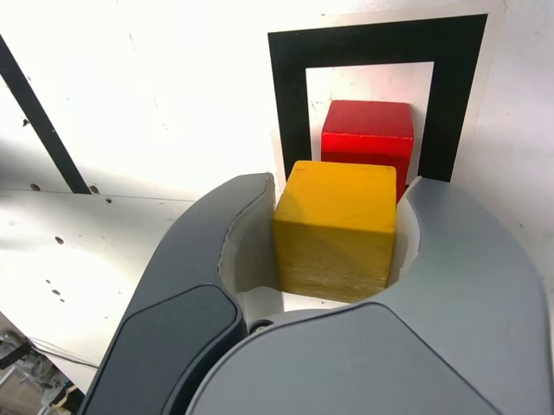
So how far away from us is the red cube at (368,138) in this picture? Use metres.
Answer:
The distance from the camera to the red cube at (368,138) is 0.144 m.
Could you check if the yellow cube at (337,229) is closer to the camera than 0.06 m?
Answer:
no
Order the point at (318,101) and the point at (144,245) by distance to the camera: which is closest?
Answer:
Of the point at (318,101) and the point at (144,245), the shallower in depth is the point at (318,101).
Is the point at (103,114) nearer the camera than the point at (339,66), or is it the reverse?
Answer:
In the comparison between the point at (103,114) and the point at (339,66), the closer to the camera is the point at (339,66).
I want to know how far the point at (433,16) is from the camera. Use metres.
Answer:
The depth of the point at (433,16) is 0.147 m.
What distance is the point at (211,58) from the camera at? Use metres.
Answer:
The range from the camera to the point at (211,58) is 0.183 m.
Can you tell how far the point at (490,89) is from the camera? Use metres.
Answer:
The depth of the point at (490,89) is 0.158 m.
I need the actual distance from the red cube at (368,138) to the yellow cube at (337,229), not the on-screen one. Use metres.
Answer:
As the crow flies, the red cube at (368,138) to the yellow cube at (337,229) is 0.057 m.
